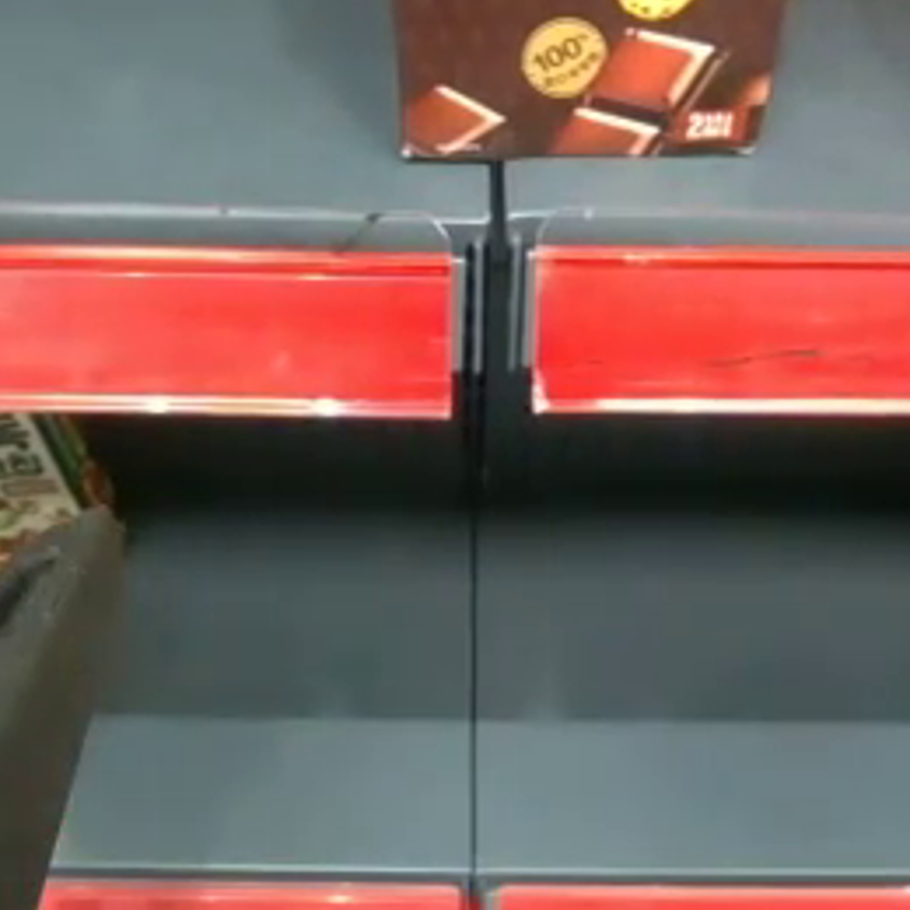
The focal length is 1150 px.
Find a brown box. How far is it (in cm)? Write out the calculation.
Position in the image: (575, 57)
Opposite edges: (400, 59), (775, 59)
Apparent size = 775 - 400 = 375 px
True size ≈ 9.1 cm
Depth = focal length × true size / apparent size = 1150 × 9.1 / 375 = 27.9 cm
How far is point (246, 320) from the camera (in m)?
0.281
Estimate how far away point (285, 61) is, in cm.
31.9
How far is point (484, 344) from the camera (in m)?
0.293
